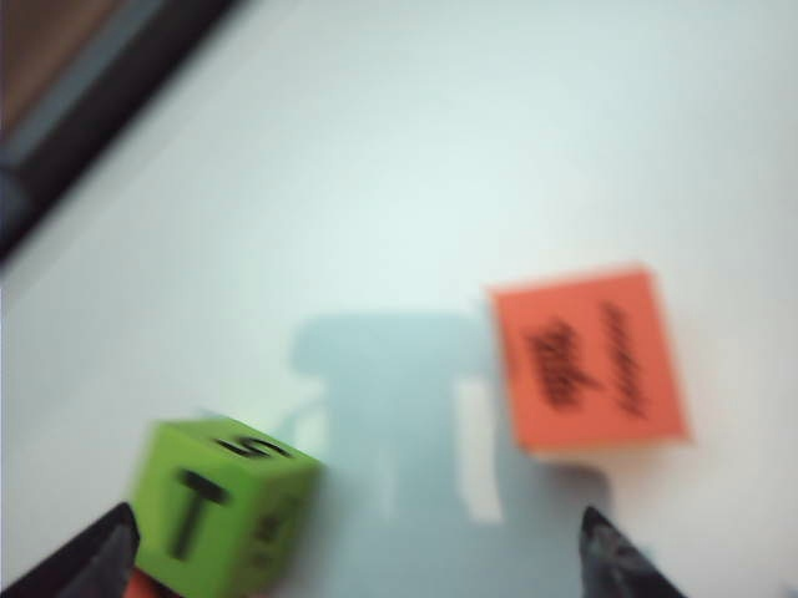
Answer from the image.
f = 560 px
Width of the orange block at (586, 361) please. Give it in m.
About 0.049 m.
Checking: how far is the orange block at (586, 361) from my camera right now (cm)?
That's 17.4 cm.
